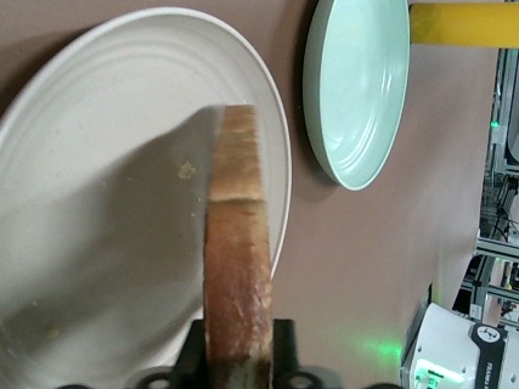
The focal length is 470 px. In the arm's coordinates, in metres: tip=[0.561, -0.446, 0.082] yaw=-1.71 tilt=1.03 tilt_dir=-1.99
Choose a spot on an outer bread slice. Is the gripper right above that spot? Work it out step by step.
Outer bread slice: at (237, 260)
Where the gripper would land: (92, 282)
Offset right in the picture ≈ -0.014 m, ignoring height (the point only appears right of the landing spot because of the viewpoint)
Offset up in the picture ≈ 0.044 m
Picture right, in the arm's axes = (cos(yaw), sin(yaw)) = (cos(-1.71), sin(-1.71)) = (-0.139, -0.990)
Picture up, in the arm's axes = (-sin(yaw), cos(yaw)) = (0.990, -0.139)
Move = offset right · picture right + offset up · picture up = -0.014 · (-0.139, -0.990) + 0.044 · (0.990, -0.139) = (0.046, 0.008) m
Goal = tip + move = (0.561, -0.446) + (0.046, 0.008) = (0.607, -0.438) m
Distance to move = √(0.046² + 0.008²) = 0.047 m
Lined up (within 0.02 m)? 0.047 ≥ 0.02, so no
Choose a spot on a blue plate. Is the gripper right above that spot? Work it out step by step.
Blue plate: at (356, 60)
Where the gripper would land: (92, 282)
Offset right in the picture ≈ 0.305 m
Offset up in the picture ≈ 0.066 m
Picture right, in the arm's axes = (cos(yaw), sin(yaw)) = (cos(-1.71), sin(-1.71)) = (-0.139, -0.990)
Picture up, in the arm's axes = (-sin(yaw), cos(yaw)) = (0.990, -0.139)
Move = offset right · picture right + offset up · picture up = 0.305 · (-0.139, -0.990) + 0.066 · (0.990, -0.139) = (0.023, -0.311) m
Goal = tip + move = (0.561, -0.446) + (0.023, -0.311) = (0.584, -0.757) m
Distance to move = √(0.023² + (-0.311)²) = 0.312 m
Lined up (within 0.02 m)? 0.312 ≥ 0.02, so no
